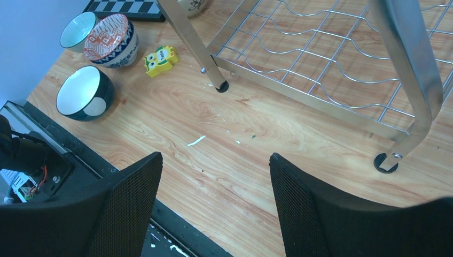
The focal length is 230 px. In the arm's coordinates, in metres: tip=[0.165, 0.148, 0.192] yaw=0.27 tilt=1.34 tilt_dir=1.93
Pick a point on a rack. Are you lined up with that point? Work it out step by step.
Rack: pixel (346, 41)
Spot straight below the gripper: (268, 199)
Error right in the image ≈ 0.142 m
Error up in the image ≈ 0.226 m
Image right, in the arm's axes = (cos(yaw), sin(yaw)) = (cos(0.27), sin(0.27)) = (0.964, 0.267)
Image up, in the arm's axes = (-sin(yaw), cos(yaw)) = (-0.267, 0.964)
Move = error right × image right + error up × image up = 0.142 × (0.964, 0.267) + 0.226 × (-0.267, 0.964) = (0.077, 0.256) m
Goal = tip + move = (0.165, 0.148) + (0.077, 0.256) = (0.242, 0.404) m
Length of the move = √(0.077² + 0.256²) = 0.267 m
Lined up (within 0.02 m)? 0.267 ≥ 0.02, so no
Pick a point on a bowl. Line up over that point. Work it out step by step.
Bowl: pixel (85, 96)
Spot straight below the gripper: (268, 199)
Error right in the image ≈ -0.333 m
Error up in the image ≈ 0.201 m
Image right, in the arm's axes = (cos(yaw), sin(yaw)) = (cos(0.27), sin(0.27)) = (0.964, 0.267)
Image up, in the arm's axes = (-sin(yaw), cos(yaw)) = (-0.267, 0.964)
Move = error right × image right + error up × image up = -0.333 × (0.964, 0.267) + 0.201 × (-0.267, 0.964) = (-0.375, 0.105) m
Goal = tip + move = (0.165, 0.148) + (-0.375, 0.105) = (-0.210, 0.253) m
Length of the move = √((-0.375)² + 0.105²) = 0.389 m
Lined up before the move (within 0.02 m)? 0.389 ≥ 0.02, so no
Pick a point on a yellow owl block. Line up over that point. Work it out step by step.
Yellow owl block: pixel (161, 60)
Spot straight below the gripper: (268, 199)
Error right in the image ≈ -0.190 m
Error up in the image ≈ 0.275 m
Image right, in the arm's axes = (cos(yaw), sin(yaw)) = (cos(0.27), sin(0.27)) = (0.964, 0.267)
Image up, in the arm's axes = (-sin(yaw), cos(yaw)) = (-0.267, 0.964)
Move = error right × image right + error up × image up = -0.190 × (0.964, 0.267) + 0.275 × (-0.267, 0.964) = (-0.257, 0.214) m
Goal = tip + move = (0.165, 0.148) + (-0.257, 0.214) = (-0.092, 0.362) m
Length of the move = √((-0.257)² + 0.214²) = 0.334 m
Lined up before the move (within 0.02 m)? 0.334 ≥ 0.02, so no
